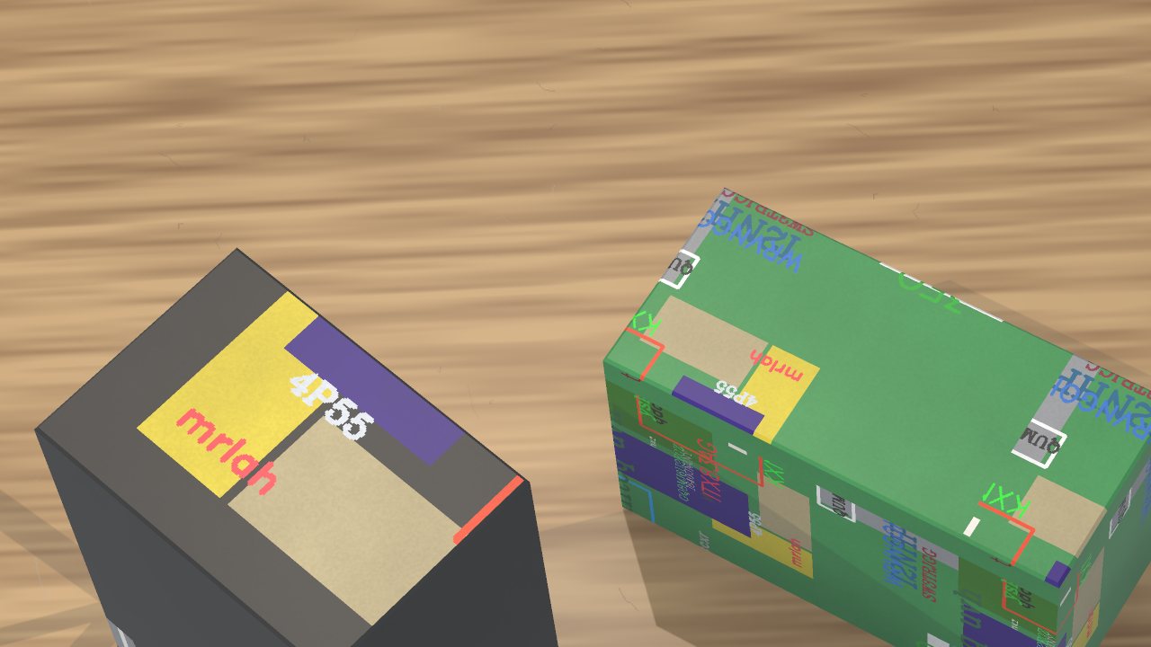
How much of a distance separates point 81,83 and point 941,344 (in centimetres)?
28.0

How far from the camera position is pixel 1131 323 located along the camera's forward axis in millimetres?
1038

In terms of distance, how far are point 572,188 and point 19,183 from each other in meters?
0.152

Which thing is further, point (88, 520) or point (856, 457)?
point (856, 457)

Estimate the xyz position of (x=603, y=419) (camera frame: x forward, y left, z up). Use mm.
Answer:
(1034, -7, -25)

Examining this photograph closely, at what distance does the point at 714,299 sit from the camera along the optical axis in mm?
962

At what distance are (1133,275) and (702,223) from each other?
136 mm

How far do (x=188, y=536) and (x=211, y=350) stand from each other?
0.150 feet

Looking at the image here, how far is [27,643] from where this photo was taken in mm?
1013

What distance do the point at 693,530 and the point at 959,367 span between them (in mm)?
95

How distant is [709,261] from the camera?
96.8 centimetres

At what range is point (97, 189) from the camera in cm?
108.3

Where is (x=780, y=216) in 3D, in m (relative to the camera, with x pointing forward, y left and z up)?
(0.973, -0.050, 0.026)

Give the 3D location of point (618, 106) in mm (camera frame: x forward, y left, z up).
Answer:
(1085, -12, 59)

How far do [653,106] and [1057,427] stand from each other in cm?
19.2

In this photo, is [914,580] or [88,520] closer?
[88,520]

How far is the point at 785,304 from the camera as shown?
96.0 cm

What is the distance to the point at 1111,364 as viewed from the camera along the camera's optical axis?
1032 millimetres

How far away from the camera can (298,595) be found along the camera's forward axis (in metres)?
0.831

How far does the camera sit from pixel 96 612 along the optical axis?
1016 mm

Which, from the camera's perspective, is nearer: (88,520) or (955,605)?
(88,520)
